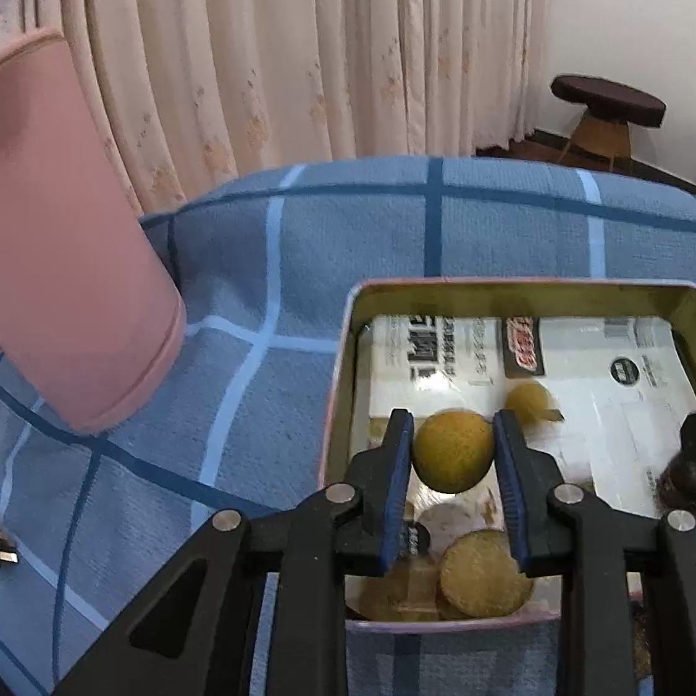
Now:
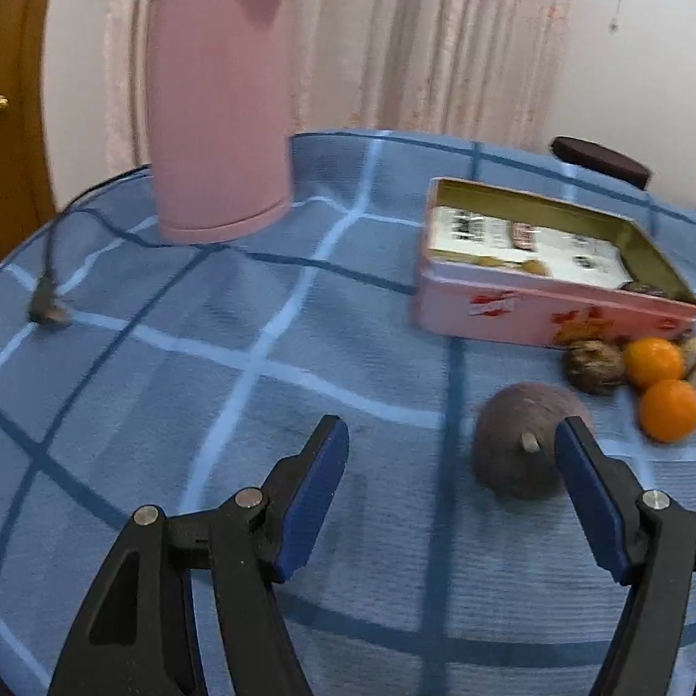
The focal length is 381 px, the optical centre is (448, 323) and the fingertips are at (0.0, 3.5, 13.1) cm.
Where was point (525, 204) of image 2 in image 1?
[521, 291]
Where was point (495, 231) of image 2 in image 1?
[476, 345]
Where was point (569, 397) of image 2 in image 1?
out of view
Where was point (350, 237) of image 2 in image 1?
[248, 416]
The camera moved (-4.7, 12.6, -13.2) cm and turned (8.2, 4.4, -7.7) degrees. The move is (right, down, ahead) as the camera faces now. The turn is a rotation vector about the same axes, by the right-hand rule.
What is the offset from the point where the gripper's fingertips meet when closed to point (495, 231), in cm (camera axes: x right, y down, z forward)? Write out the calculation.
In image 1: (476, 345)
Lens distortion: small
Corrected for the turn = (476, 345) rotated by (-8.2, -4.4, 7.7) degrees = (440, 402)
Disparity in y = 402 − 231 = 171 px
Pixels from centre = 402 − 323 = 79 px
Depth = (focal length × move down − pixels from centre × move ahead) / disparity = (381 × 12.6 − 79 × (-13.2)) / 171 = (4800.6 − (-1042.8)) / 171 = 5843.4 / 171 = 34.2 cm
Right of the camera ≈ 4.3 cm
Down from the camera ≈ -8.4 cm
From the fingertips = (right, down, depth) − fingertips = (4.3, -8.4, 34.2) − (0.0, 3.5, 13.1) = (4.3, -11.9, 21.1) cm
Is that point where the fingertips would close? no
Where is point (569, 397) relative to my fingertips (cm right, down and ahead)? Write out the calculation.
In image 1: out of view, so can't triangulate
Depth ≈ 14.4 cm
Right of the camera ≈ 4.8 cm
Down from the camera ≈ 2.9 cm
From the fingertips = (right, down, depth) − fingertips = (4.8, 2.9, 14.4) − (0.0, 3.5, 13.1) = (4.8, -0.6, 1.3) cm
Is that point where the fingertips would close? maybe
